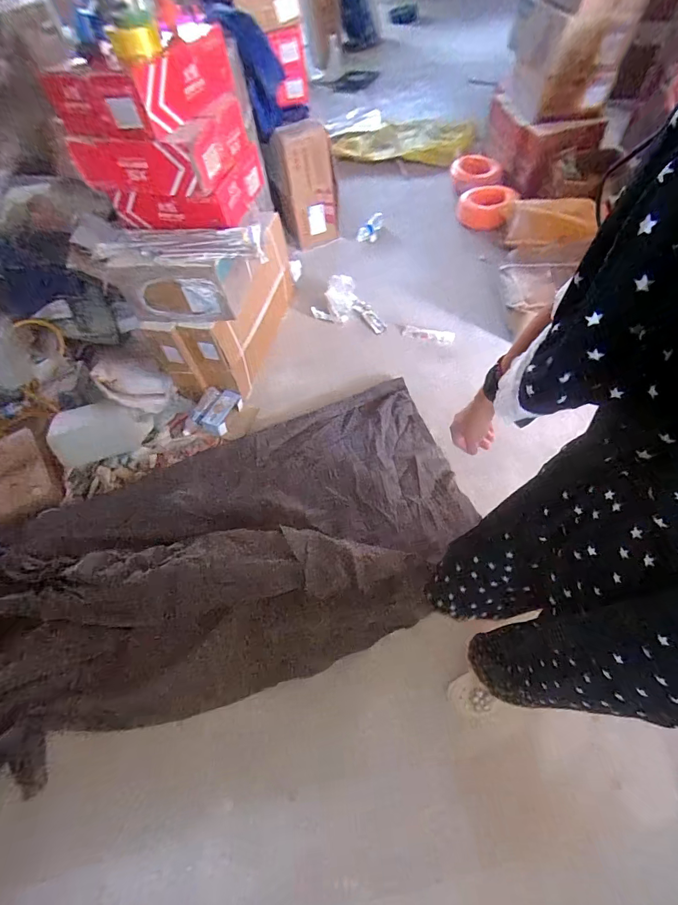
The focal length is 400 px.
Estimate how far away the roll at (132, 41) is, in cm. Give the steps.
Opposite edges: (112, 47), (160, 36)
True size ≈ 11.7 cm
Apparent size = √((160 − 112)² + (47 − 36)²) = 49 px
Depth = focal length × true size ÷ apparent size = 400 × 11.7 ÷ 49 = 95.5 cm
